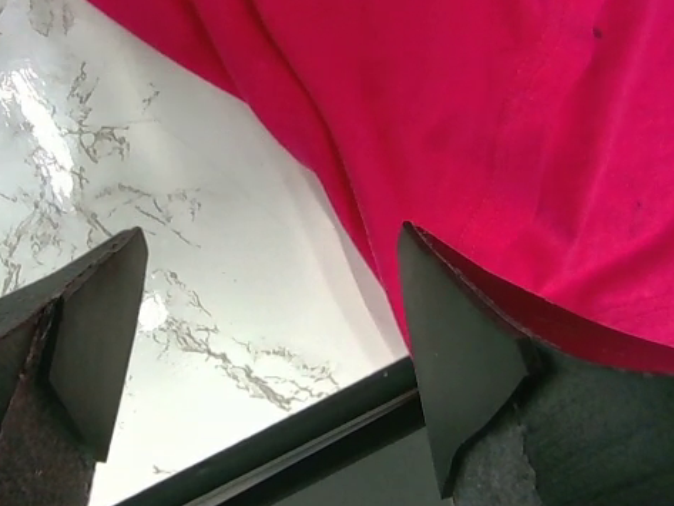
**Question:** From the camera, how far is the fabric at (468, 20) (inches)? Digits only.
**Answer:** 7

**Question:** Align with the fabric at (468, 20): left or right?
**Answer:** right

